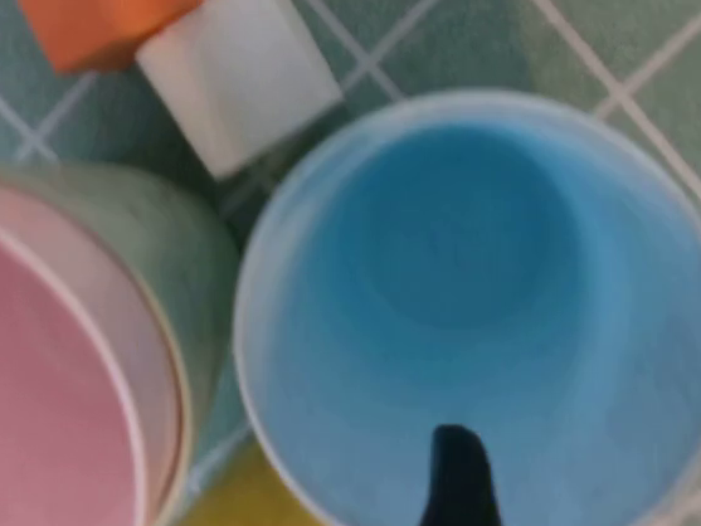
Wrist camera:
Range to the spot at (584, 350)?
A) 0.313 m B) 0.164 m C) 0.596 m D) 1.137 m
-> B
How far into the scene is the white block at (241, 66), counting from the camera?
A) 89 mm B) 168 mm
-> B
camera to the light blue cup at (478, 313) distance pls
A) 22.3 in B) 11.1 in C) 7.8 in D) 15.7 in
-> C
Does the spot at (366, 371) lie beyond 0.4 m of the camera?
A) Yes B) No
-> B
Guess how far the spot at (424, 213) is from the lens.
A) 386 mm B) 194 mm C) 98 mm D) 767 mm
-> B
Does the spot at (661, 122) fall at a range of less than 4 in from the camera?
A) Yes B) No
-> B
